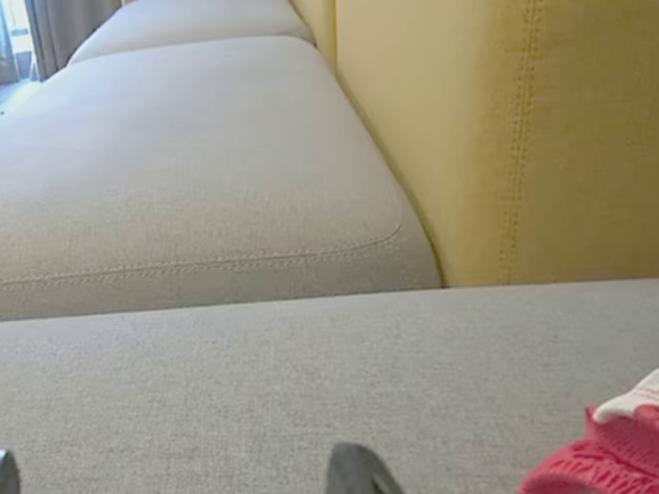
Between the surface at (92, 28) and the surface at (360, 488), the more distant from the lens is the surface at (92, 28).
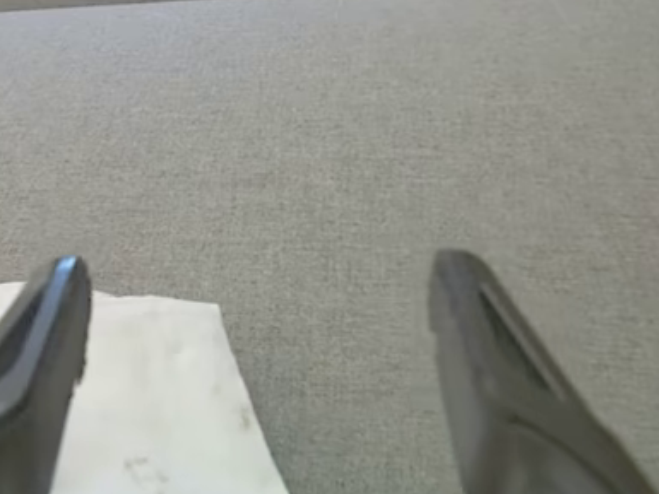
Between the surface at (507, 17) and the surface at (132, 199), the more distant from the lens is the surface at (507, 17).
